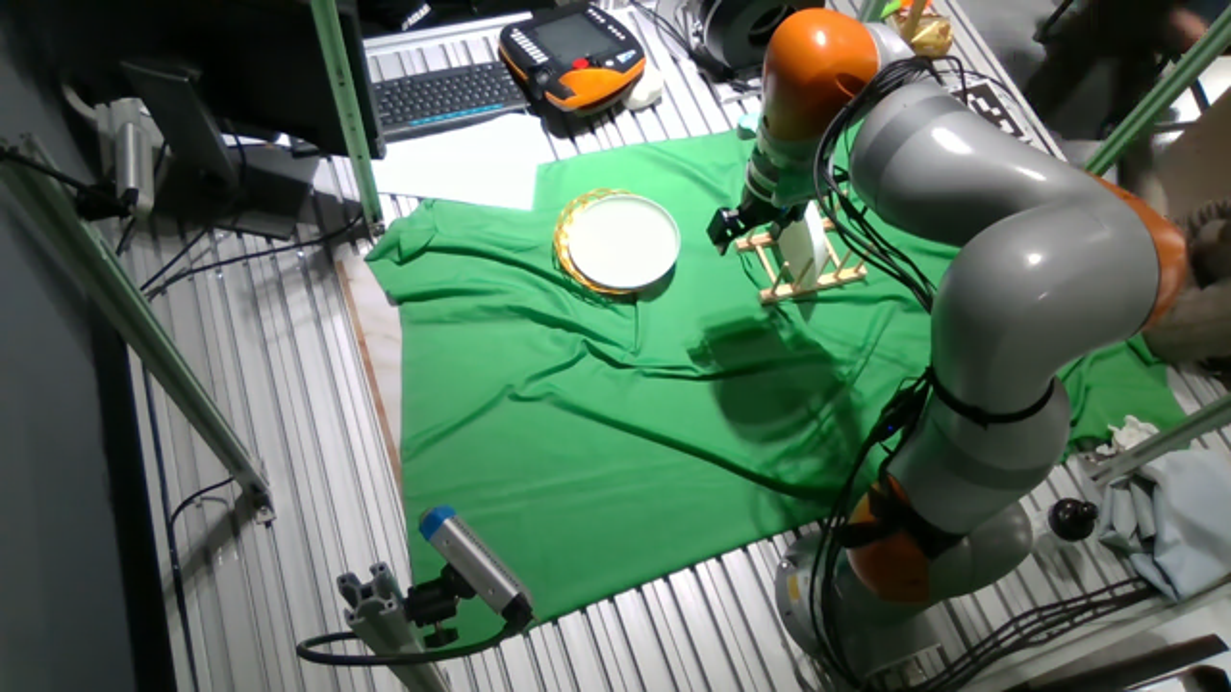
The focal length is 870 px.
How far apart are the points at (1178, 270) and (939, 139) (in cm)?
23.0
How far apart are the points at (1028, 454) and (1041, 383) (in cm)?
10.0
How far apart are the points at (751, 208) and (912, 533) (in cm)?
50.5
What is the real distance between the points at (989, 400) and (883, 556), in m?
0.254
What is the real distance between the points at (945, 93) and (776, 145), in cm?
24.7
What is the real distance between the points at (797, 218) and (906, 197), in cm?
46.2
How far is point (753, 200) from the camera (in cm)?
120.1
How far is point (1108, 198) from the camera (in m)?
0.741
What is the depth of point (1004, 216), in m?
0.810
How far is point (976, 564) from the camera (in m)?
0.948
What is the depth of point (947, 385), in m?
0.807
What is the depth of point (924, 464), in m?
0.900
